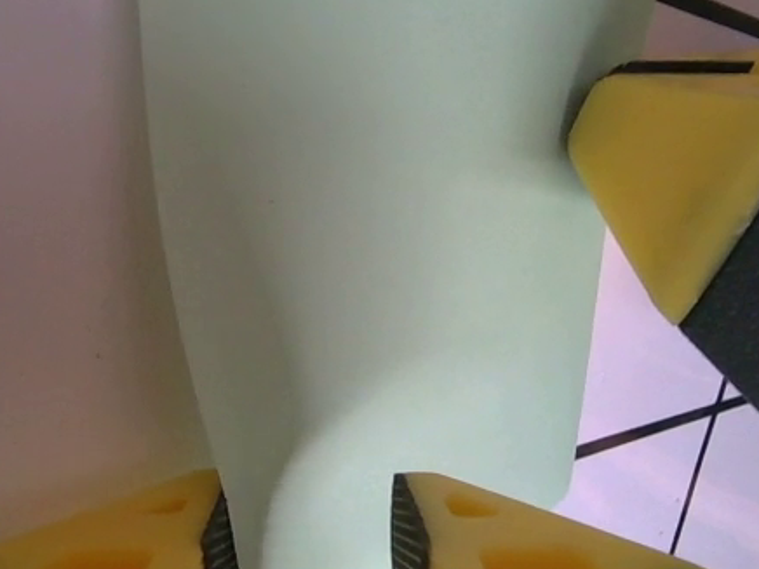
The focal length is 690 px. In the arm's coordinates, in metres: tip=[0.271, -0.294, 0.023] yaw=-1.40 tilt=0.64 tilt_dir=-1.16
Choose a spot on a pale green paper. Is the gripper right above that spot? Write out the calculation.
Pale green paper: at (378, 11)
Spot straight below the gripper: (266, 454)
Error right in the picture ≈ 0.019 m
Error up in the picture ≈ 0.064 m
Picture right, in the arm's axes = (cos(yaw), sin(yaw)) = (cos(-1.40), sin(-1.40)) = (0.170, -0.985)
Picture up, in the arm's axes = (-sin(yaw), cos(yaw)) = (0.985, 0.170)
Move = error right * picture right + error up * picture up = 0.019 * (0.170, -0.985) + 0.064 * (0.985, 0.170) = (0.066, -0.008) m
New position = tip + move = (0.271, -0.294) + (0.066, -0.008) = (0.337, -0.302) m
Length of the move = sqrt(0.066^2 + (-0.008)^2) = 0.066 m
Lined up (within 0.02 m)? 0.066 >= 0.02, so no
